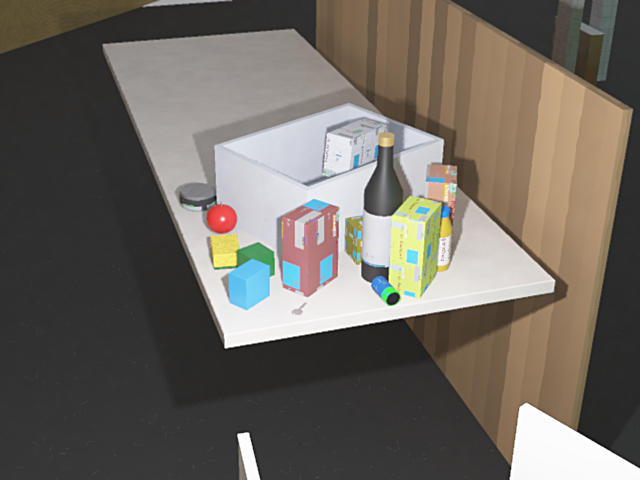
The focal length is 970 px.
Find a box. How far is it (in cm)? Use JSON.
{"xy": [310, 247], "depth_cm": 182.6}
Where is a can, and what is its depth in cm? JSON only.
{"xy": [198, 197], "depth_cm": 217.5}
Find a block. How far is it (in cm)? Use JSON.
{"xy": [249, 284], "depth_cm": 181.0}
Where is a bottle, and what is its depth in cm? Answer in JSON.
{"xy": [380, 212], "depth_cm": 184.5}
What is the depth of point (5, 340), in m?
2.92
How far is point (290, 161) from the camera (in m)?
2.25
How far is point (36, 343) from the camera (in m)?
2.91
